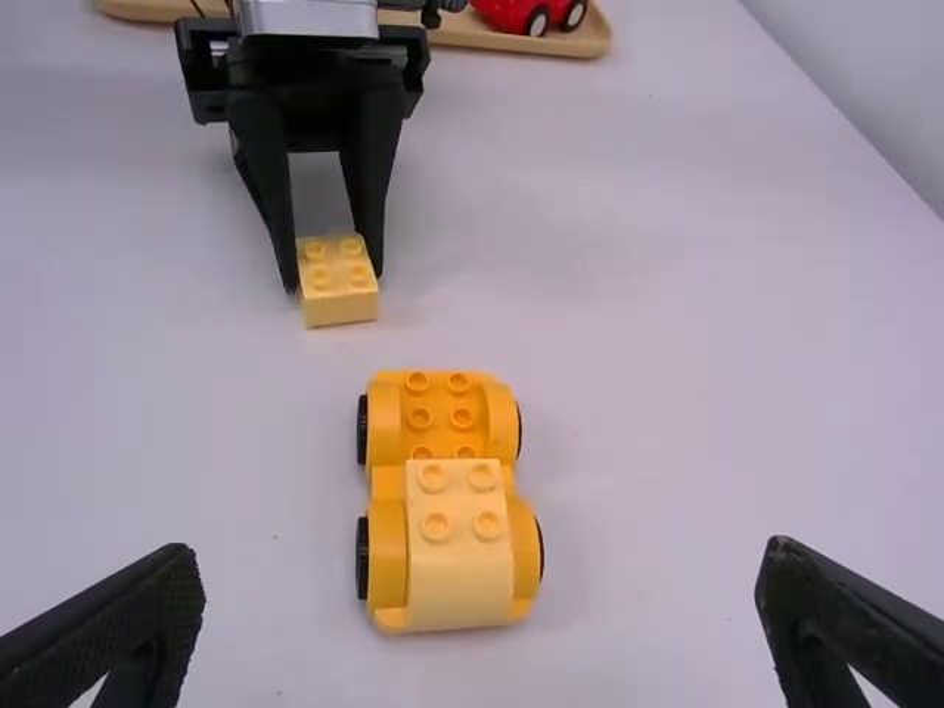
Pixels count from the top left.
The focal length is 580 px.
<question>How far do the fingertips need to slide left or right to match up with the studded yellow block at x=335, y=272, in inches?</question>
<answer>Left by 2.4 in.</answer>
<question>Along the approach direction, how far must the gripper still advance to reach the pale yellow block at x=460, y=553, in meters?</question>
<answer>Approximately 0.060 m.</answer>
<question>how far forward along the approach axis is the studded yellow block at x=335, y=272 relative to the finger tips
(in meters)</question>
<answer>Approximately 0.171 m.</answer>
